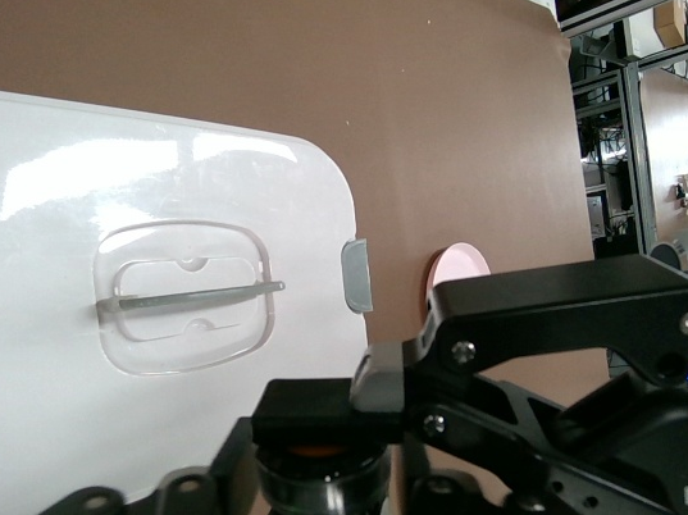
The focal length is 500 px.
### For the log: distance between the spot at pixel (x=319, y=451) and the box lid at pixel (x=139, y=192) in centimetres? Just the number.
24.9

### depth of the box lid at pixel (x=139, y=192)
(Unit: centimetres) Just the number.
31.4

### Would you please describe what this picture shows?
A black robot gripper is above a brown surface holding a shiny white lid-like object and a small pink round item, with metal framing and clutter in the background.

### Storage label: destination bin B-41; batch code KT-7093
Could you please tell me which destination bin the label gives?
The destination bin is B-41.

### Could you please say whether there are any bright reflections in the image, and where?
Yes, glare at the upper left.

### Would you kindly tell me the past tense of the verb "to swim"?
Swam

### From where this photo was taken, how far away is the surface at (x=629, y=96) in centimetres? Just the number.
172.8

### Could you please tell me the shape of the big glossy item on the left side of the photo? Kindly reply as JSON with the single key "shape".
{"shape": "rectangle with rounded corners"}

### What's the distance from my viewpoint to the spot at pixel (x=319, y=451) in centimetres? Just the number.
11.4

